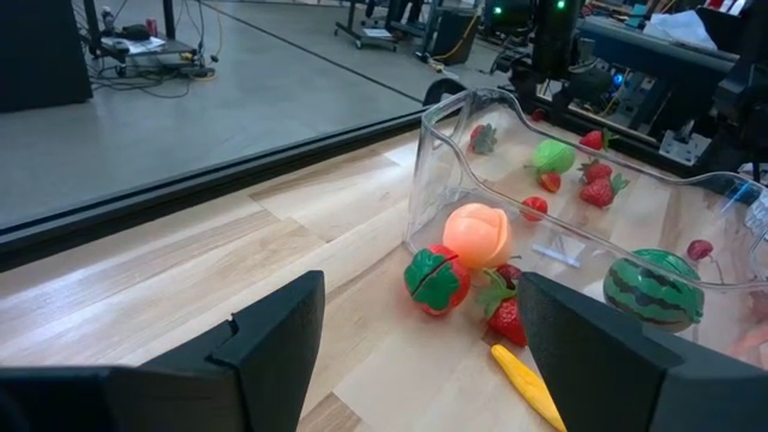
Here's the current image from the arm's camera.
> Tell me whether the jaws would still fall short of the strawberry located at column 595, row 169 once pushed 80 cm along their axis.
No
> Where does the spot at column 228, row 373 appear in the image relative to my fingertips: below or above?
Below
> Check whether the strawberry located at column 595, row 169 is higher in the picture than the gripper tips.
Yes
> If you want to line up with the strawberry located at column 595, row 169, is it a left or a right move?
right
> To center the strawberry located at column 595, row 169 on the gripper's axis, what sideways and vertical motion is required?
Right 22.3 cm; down 3.9 cm
